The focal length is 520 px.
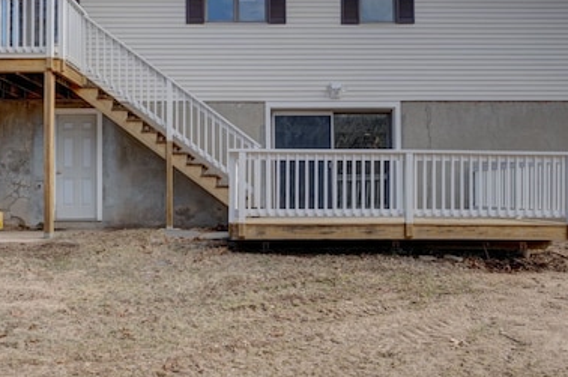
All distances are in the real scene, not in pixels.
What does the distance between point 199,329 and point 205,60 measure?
6.36m

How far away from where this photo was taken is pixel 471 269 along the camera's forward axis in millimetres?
6492

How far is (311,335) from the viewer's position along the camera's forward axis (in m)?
4.17

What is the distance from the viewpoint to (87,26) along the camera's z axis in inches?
340

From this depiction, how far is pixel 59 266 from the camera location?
6.38 metres

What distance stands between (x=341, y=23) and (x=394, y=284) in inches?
224

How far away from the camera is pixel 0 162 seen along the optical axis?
30.9 ft

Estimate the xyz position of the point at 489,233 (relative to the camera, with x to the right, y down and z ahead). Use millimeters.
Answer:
(2630, 568, 6749)

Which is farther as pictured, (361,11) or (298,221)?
(361,11)

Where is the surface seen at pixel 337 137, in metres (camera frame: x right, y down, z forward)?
(0.99, -0.97, 9.64)

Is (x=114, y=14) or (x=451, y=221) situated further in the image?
(x=114, y=14)

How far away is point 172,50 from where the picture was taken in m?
9.44

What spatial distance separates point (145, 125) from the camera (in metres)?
8.48

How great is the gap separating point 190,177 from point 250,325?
4551 millimetres

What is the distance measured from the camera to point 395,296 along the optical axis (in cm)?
526

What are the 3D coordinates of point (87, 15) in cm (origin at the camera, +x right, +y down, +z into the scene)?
(-334, -294, 852)

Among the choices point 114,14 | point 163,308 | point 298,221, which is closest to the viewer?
point 163,308

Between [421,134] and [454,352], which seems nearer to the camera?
[454,352]

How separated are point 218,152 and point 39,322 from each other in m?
4.90

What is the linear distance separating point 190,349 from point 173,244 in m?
3.76

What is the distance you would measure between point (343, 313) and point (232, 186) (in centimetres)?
264

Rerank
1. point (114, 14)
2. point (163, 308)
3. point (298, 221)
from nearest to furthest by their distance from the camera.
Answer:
point (163, 308), point (298, 221), point (114, 14)

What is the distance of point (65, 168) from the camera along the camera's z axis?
9.37 metres
